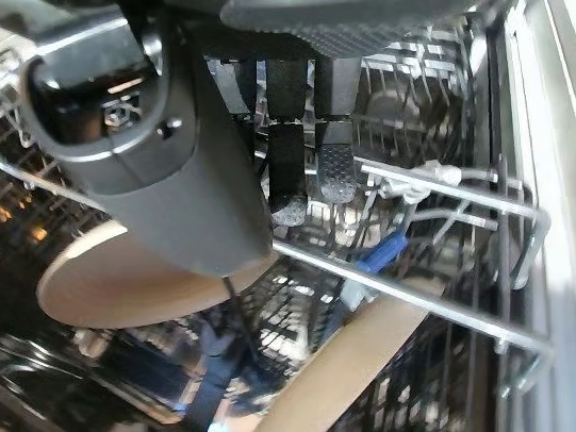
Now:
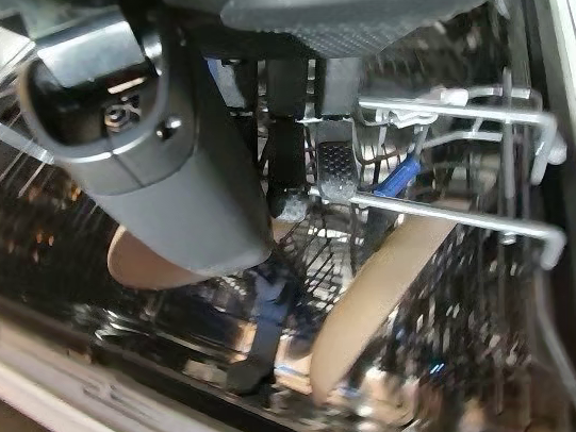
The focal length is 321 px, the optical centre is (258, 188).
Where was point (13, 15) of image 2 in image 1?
on the gripper
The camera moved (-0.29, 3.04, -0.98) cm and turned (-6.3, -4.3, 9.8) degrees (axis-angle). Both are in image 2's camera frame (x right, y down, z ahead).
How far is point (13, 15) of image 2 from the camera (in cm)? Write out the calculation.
Match in image 1: it moves with the camera, so can't triangulate
Depth by eye ≈ 5.6 cm
